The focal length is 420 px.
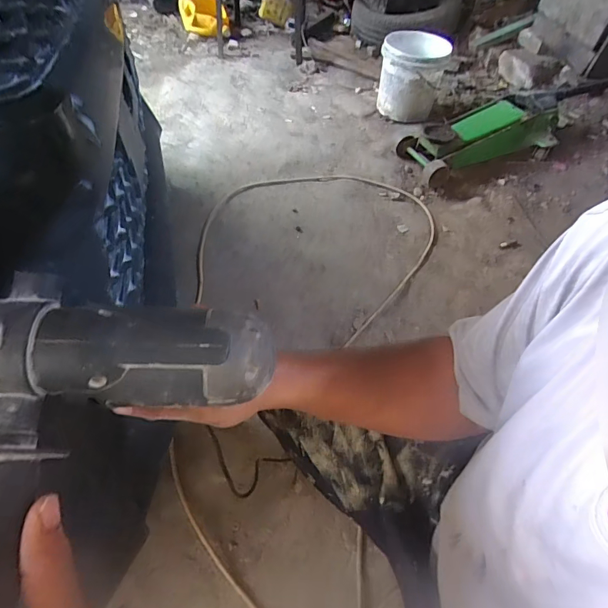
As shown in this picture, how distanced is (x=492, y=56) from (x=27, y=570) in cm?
231.0

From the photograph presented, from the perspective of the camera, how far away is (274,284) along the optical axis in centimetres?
119.4

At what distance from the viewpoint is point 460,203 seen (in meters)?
1.39

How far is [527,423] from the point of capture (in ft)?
0.91

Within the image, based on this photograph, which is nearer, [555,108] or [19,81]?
[19,81]

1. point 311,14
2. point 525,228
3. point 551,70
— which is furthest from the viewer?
point 311,14

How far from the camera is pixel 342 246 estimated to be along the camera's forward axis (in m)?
1.28

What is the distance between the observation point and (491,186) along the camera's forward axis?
1.41 metres

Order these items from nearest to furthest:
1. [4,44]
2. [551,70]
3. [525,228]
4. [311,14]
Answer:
[4,44] < [525,228] < [551,70] < [311,14]

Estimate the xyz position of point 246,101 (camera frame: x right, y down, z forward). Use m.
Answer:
(-0.243, -0.858, 1.772)

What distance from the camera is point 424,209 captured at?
134.5cm

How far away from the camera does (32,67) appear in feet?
1.19

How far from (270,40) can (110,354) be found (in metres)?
2.28

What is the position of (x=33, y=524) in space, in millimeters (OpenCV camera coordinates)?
(-129, 105, 199)

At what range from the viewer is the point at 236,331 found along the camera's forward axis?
244 millimetres

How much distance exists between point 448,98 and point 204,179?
3.730 ft

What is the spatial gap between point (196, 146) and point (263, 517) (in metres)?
1.19

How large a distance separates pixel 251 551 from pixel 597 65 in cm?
196.7

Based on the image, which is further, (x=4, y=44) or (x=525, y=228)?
(x=525, y=228)

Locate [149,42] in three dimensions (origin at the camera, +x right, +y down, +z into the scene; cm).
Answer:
(-80.3, -136.2, 217.6)

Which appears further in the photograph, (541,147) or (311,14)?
(311,14)

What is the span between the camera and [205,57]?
2003 millimetres

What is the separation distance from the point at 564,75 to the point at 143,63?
6.059ft
